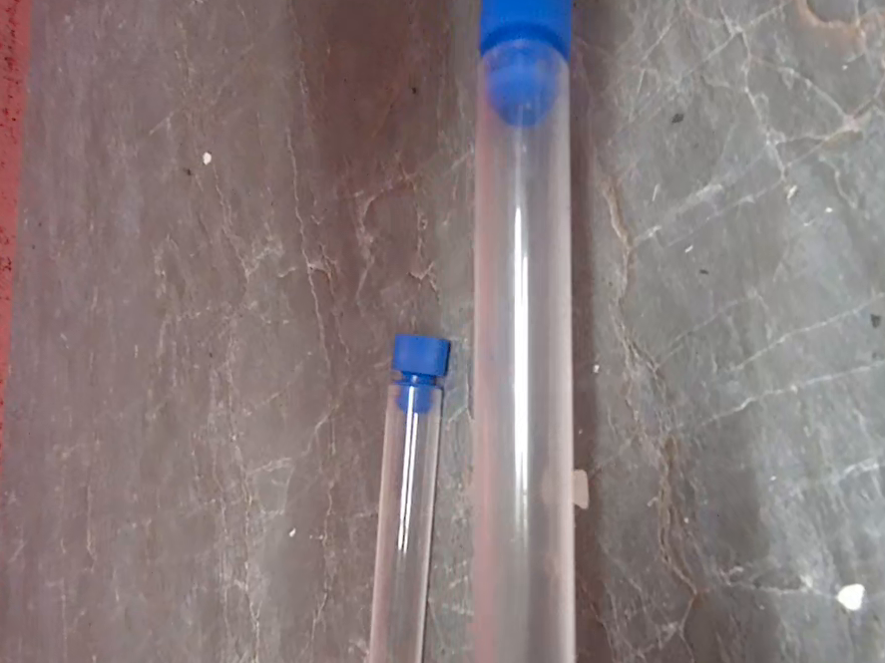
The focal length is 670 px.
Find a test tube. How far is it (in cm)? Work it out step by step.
Position in the image: (521, 323)
Edge pixels: (473, 471), (571, 471)
Apparent size = 571 - 473 = 98 px
True size ≈ 1.4 cm
Depth = focal length · true size / apparent size = 670 · 1.4 / 98 = 9.6 cm
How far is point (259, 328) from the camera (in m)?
0.264
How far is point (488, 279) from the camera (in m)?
0.104
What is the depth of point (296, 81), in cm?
26.3
